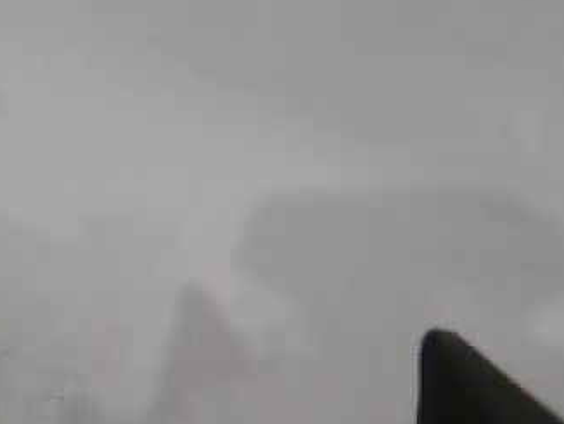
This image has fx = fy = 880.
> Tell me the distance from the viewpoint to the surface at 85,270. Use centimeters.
around 24.9 cm
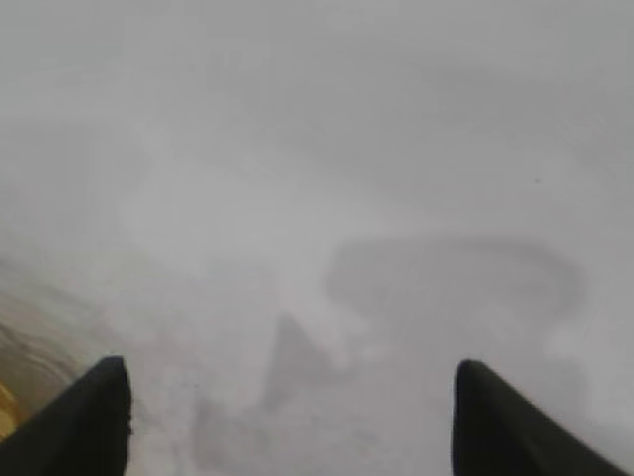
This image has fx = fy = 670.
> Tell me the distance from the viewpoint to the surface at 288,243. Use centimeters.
around 24.8 cm
